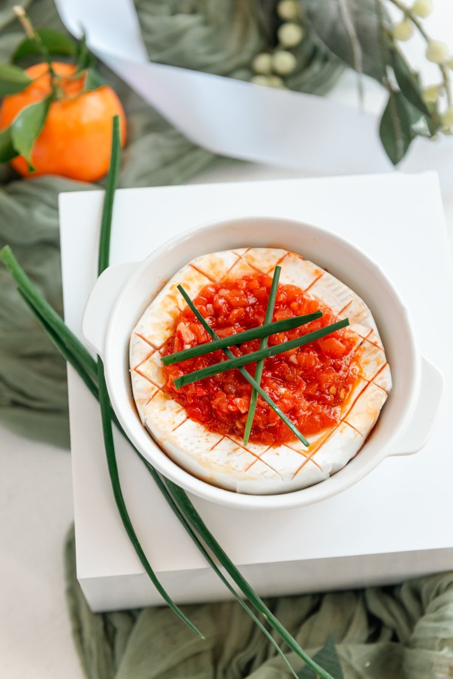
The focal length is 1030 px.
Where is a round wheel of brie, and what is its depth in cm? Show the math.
Pixel: (290, 378)
Edges: (133, 329), (378, 415)
Apparent size = √((378 - 133)² + (415 - 329)²) = 260 px
True size ≈ 11.3 cm
Depth = focal length × true size / apparent size = 1030 × 11.3 / 260 = 44.8 cm
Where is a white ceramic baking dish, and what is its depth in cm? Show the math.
Pixel: (329, 254)
Edges: (90, 295), (440, 396)
Apparent size = √((440 - 90)² + (396 - 295)²) = 364 px
True size ≈ 16.1 cm
Depth = focal length × true size / apparent size = 1030 × 16.1 / 364 = 45.6 cm
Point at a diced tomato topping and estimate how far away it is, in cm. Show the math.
Pixel: (283, 372)
Edges: (174, 331), (348, 394)
Apparent size = √((348 - 174)² + (394 - 331)²) = 185 px
True size ≈ 8.1 cm
Depth = focal length × true size / apparent size = 1030 × 8.1 / 185 = 45.1 cm
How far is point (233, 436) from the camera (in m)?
0.447
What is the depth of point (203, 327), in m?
0.457
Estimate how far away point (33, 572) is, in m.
0.609
